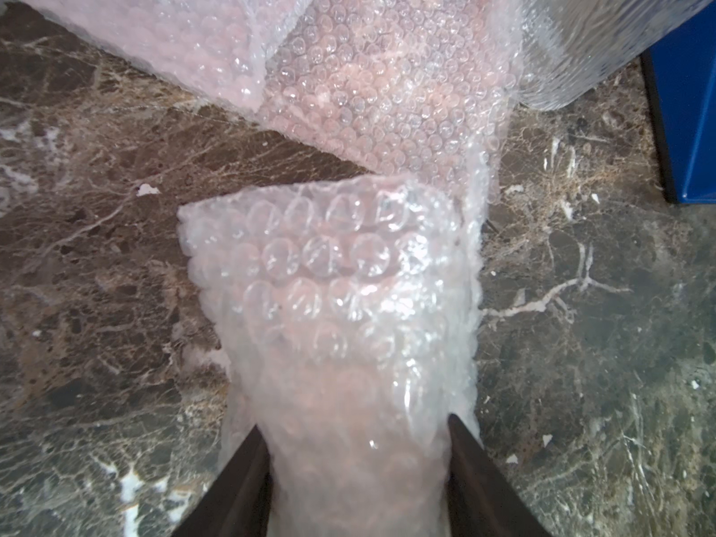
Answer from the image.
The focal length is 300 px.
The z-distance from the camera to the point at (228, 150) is 0.150 m.
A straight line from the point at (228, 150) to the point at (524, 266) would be 0.188 m long.
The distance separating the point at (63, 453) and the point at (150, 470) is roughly 0.033 m.
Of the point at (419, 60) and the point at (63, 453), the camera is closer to the point at (63, 453).
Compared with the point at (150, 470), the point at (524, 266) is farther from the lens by 0.064 m.
